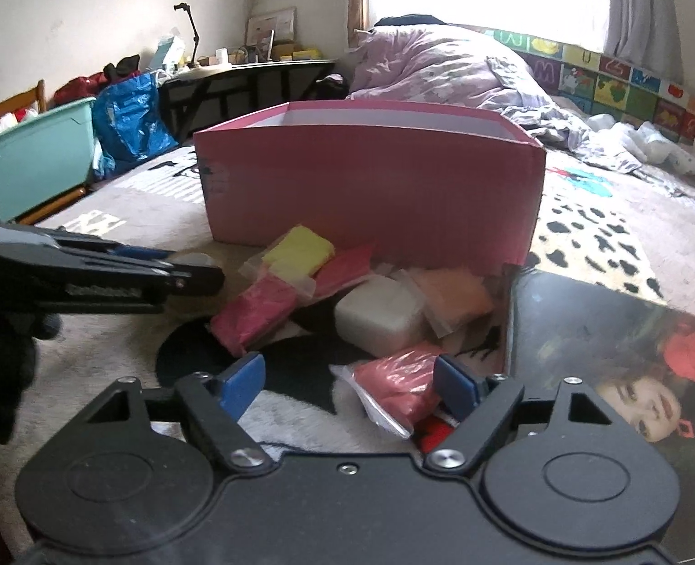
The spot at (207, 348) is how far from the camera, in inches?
7.5 in
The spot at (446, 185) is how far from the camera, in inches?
8.5 in
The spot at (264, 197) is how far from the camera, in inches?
10.2 in
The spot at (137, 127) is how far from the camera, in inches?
37.6 in
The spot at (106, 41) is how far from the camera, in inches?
37.6 in
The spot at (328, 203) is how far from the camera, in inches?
9.7 in
